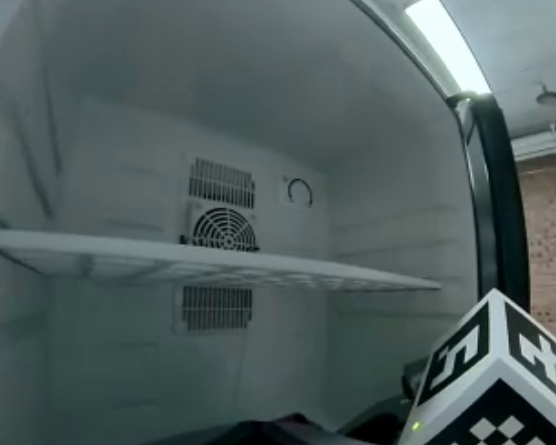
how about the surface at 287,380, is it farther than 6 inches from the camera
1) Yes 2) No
1)
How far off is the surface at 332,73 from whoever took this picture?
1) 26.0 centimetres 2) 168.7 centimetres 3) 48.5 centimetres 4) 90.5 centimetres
1)
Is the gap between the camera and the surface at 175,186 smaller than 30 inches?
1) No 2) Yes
2)
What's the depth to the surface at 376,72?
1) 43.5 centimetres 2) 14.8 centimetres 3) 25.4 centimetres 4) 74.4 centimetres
3)
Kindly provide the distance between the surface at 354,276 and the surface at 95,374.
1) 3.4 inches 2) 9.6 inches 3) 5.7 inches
2)
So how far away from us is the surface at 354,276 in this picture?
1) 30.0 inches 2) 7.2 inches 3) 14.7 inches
2)
